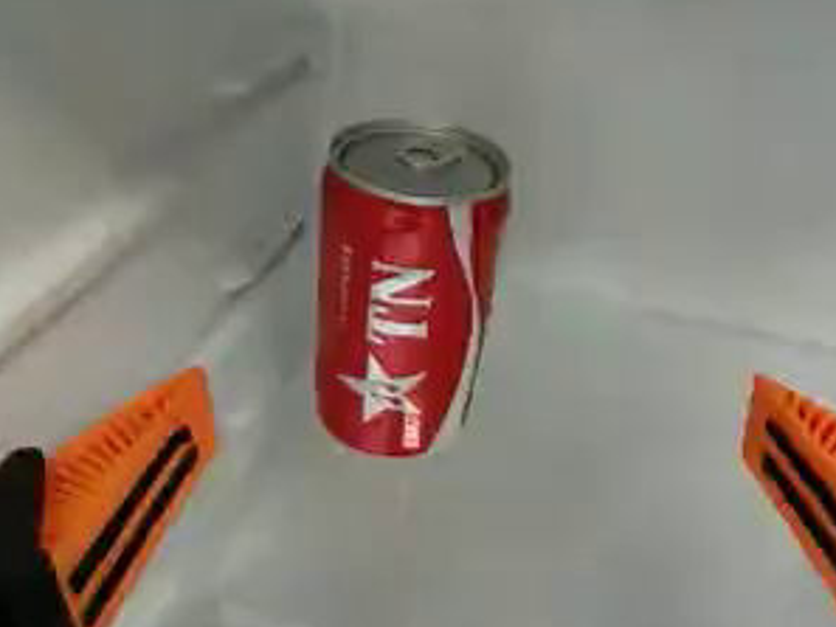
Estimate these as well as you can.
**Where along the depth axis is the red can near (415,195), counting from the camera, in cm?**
I'd estimate 18.2 centimetres.

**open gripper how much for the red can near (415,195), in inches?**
I'd estimate 2.1 inches.

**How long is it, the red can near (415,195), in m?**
0.110 metres, roughly.

